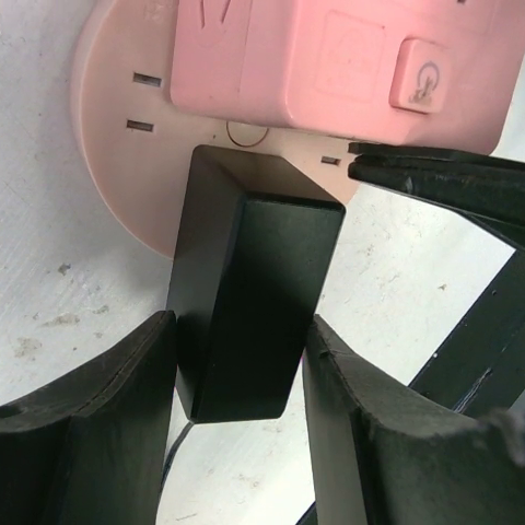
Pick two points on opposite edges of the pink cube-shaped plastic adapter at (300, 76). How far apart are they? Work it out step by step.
Physical size ≈ 7.9 cm
Edge pixels: (172, 76), (516, 76)
Apparent size = 516 - 172 = 344 px
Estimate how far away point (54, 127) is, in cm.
15.0
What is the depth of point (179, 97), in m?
0.118
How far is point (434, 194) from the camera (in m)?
0.092
